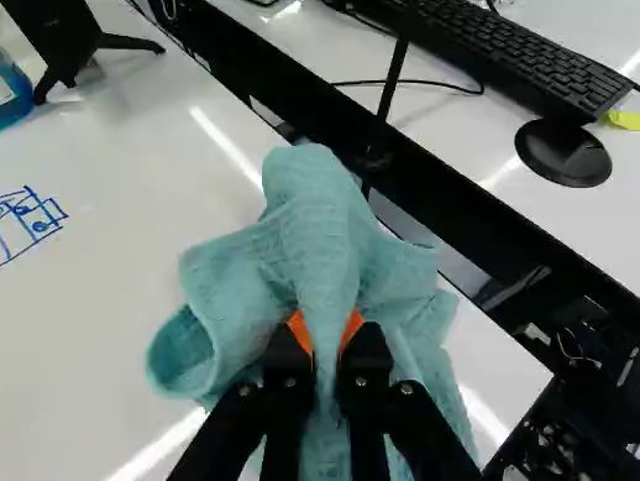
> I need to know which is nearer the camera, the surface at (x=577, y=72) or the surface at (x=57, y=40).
the surface at (x=57, y=40)
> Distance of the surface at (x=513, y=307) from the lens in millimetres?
561 millimetres
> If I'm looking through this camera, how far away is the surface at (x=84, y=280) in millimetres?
227 millimetres
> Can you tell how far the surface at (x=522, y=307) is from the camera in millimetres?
541 millimetres
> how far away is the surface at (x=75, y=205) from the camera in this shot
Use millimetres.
266 millimetres
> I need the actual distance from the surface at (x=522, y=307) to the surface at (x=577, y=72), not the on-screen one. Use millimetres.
397 millimetres
